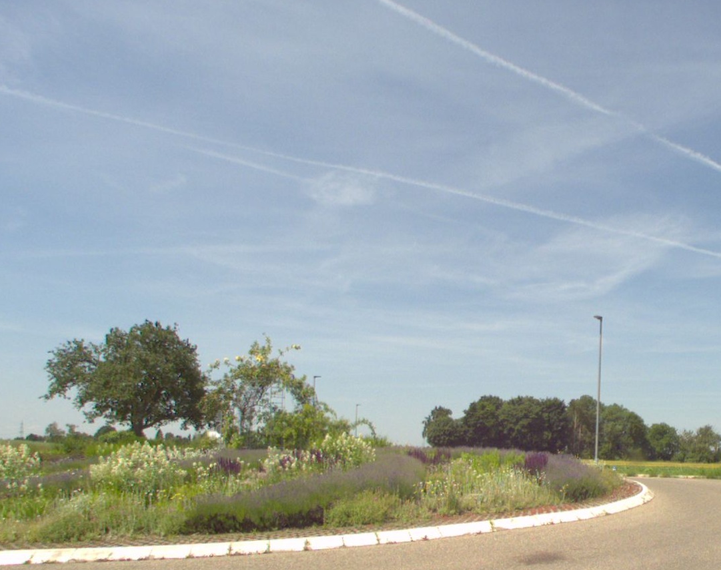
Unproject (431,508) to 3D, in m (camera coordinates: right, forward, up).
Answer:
(1.24, 11.29, -3.94)

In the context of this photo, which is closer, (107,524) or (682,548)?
(682,548)

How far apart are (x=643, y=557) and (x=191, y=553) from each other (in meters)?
6.11

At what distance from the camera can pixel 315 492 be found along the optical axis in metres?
10.9

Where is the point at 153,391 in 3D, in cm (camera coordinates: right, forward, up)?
(-1775, 6197, -964)

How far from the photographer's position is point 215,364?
2040 centimetres

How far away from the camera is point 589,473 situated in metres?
13.9

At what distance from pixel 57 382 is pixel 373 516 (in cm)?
5538

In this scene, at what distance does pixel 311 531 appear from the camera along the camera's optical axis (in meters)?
9.73

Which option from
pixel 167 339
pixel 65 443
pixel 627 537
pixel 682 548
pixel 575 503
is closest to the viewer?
pixel 682 548

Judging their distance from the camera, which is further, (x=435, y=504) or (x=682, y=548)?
(x=435, y=504)

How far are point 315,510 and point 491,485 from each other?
3921 mm

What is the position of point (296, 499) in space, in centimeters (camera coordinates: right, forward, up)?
(-104, 1040, -337)

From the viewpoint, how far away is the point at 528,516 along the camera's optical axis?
34.3 feet

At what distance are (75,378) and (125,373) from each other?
3496mm

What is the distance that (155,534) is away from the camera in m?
10.1

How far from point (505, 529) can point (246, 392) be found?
41.0 ft

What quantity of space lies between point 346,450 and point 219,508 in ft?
18.7

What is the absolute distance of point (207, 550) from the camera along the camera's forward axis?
29.3 feet

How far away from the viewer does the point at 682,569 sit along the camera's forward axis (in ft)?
21.1

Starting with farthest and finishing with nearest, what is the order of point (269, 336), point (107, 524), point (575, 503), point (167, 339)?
point (167, 339), point (269, 336), point (575, 503), point (107, 524)

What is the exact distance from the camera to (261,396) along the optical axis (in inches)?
842

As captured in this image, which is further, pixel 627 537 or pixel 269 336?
pixel 269 336
